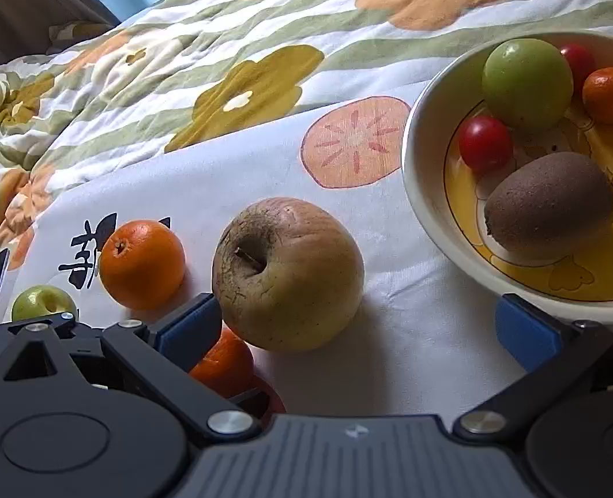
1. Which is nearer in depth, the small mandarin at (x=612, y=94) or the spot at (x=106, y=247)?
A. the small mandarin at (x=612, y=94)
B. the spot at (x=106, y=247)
A
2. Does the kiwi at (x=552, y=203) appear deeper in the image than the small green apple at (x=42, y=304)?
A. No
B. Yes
A
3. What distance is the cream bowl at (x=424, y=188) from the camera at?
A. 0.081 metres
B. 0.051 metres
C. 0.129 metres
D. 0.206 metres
D
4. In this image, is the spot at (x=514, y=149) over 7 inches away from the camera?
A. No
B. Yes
B
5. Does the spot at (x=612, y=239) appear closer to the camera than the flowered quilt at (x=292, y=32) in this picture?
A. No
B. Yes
B
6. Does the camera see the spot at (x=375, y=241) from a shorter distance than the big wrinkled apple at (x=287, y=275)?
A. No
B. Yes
A
